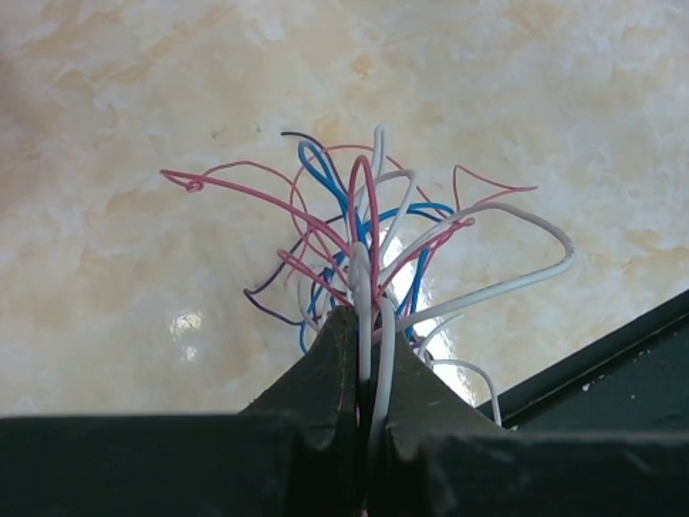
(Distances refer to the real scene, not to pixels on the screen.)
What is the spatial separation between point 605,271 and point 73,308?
306 mm

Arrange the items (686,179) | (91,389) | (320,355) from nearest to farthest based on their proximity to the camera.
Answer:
(320,355), (91,389), (686,179)

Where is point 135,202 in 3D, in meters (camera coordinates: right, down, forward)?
(-0.107, -0.029, 0.287)

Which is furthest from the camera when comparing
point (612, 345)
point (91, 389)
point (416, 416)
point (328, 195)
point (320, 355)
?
point (612, 345)

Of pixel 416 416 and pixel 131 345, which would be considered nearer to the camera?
pixel 416 416

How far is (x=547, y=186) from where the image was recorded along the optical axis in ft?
1.127

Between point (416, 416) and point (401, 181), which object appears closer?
point (416, 416)

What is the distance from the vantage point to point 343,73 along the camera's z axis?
1.059 ft

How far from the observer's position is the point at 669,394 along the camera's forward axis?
1.114ft

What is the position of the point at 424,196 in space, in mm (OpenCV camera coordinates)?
(47, -36, 323)

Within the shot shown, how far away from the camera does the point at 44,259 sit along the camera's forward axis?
0.899 ft

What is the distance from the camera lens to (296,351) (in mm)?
295

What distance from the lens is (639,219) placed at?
35.6cm

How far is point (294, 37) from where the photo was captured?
31.9cm

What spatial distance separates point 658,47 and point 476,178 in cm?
18.0

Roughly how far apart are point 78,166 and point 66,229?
0.033 metres

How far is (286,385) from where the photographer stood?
0.306 feet

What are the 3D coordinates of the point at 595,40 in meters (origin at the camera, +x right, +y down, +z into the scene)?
(0.172, -0.149, 0.368)

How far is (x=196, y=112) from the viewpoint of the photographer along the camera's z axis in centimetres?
30.0

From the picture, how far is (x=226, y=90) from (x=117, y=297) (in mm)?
125

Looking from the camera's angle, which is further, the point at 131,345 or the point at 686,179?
the point at 686,179

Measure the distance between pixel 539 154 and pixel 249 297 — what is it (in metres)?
0.200

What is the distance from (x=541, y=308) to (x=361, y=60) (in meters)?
0.184
